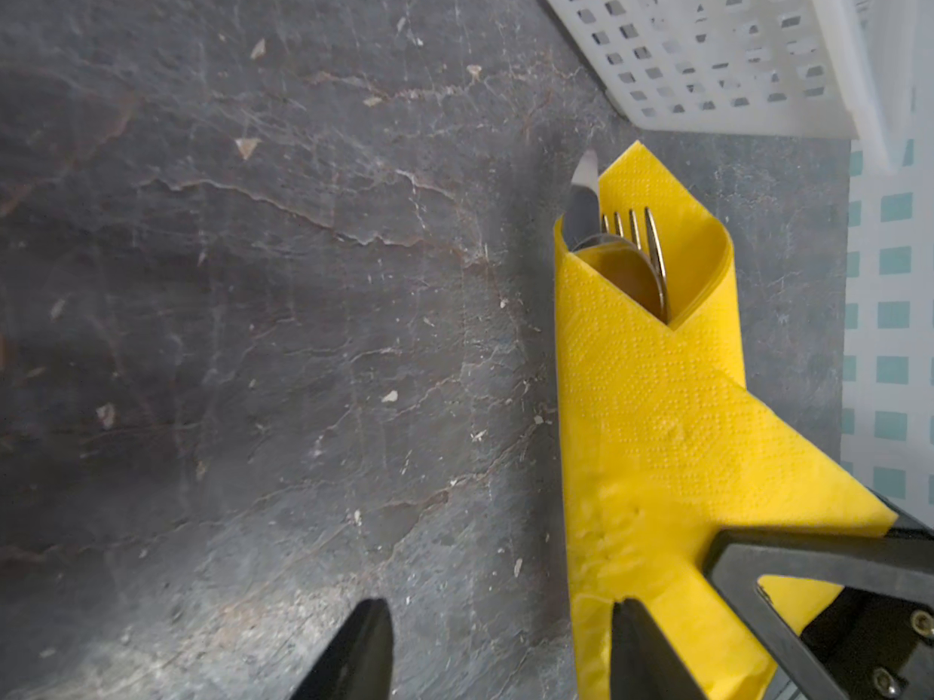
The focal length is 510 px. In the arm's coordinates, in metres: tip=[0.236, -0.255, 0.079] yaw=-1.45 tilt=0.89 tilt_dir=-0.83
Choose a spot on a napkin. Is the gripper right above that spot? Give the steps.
Napkin: at (681, 458)
Where the gripper would land: (317, 536)
Error right in the picture ≈ 0.089 m
Error up in the picture ≈ 0.016 m
Picture right, in the arm's axes = (cos(yaw), sin(yaw)) = (cos(-1.45), sin(-1.45)) = (0.121, -0.993)
Picture up, in the arm's axes = (-sin(yaw), cos(yaw)) = (0.993, 0.121)
Move = error right * picture right + error up * picture up = 0.089 * (0.121, -0.993) + 0.016 * (0.993, 0.121) = (0.027, -0.086) m
Goal = tip + move = (0.236, -0.255) + (0.027, -0.086) = (0.263, -0.341) m
Distance to move = sqrt(0.027^2 + (-0.086)^2) = 0.090 m
Lined up (within 0.02 m)? 0.090 >= 0.02, so no
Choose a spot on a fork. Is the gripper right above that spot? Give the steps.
Fork: at (611, 229)
Where the gripper would land: (317, 536)
Error right in the picture ≈ 0.100 m
Error up in the picture ≈ 0.091 m
Picture right, in the arm's axes = (cos(yaw), sin(yaw)) = (cos(-1.45), sin(-1.45)) = (0.121, -0.993)
Picture up, in the arm's axes = (-sin(yaw), cos(yaw)) = (0.993, 0.121)
Move = error right * picture right + error up * picture up = 0.100 * (0.121, -0.993) + 0.091 * (0.993, 0.121) = (0.102, -0.088) m
Goal = tip + move = (0.236, -0.255) + (0.102, -0.088) = (0.338, -0.343) m
Distance to move = sqrt(0.102^2 + (-0.088)^2) = 0.135 m
Lined up (within 0.02 m)? 0.135 >= 0.02, so no
